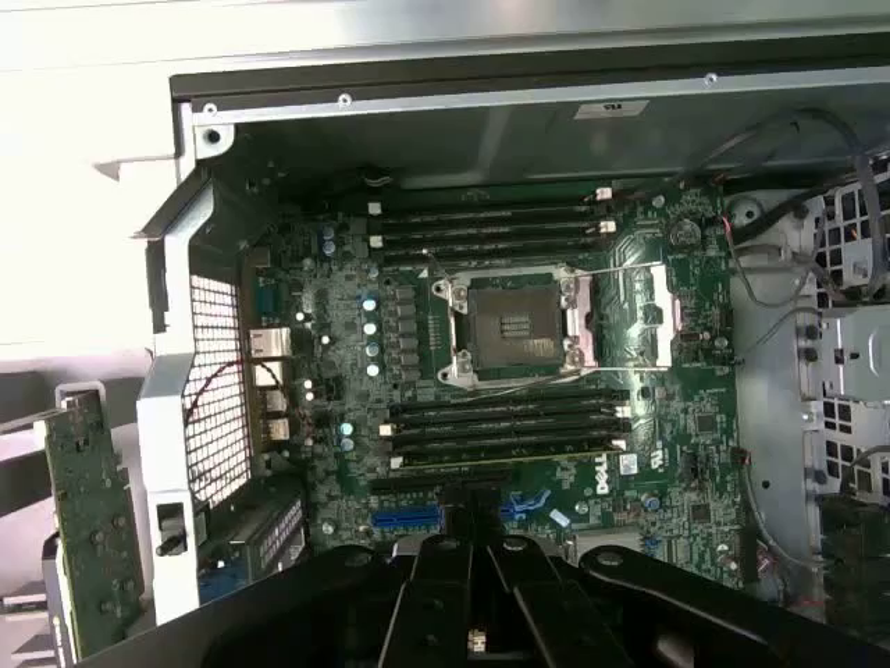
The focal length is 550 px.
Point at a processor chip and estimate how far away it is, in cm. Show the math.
Pixel: (515, 323)
Endpoints: (469, 330), (560, 323)
Size in pixels = sqrt((560 - 469)^2 + (330 - 323)^2) = 91 px
Physical size ≈ 5.9 cm
Distance from the camera = focal length * physical size / size in pixels = 550 * 5.9 / 91 = 35.7 cm
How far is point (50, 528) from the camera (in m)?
0.364
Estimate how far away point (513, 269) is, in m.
0.352
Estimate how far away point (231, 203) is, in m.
0.241
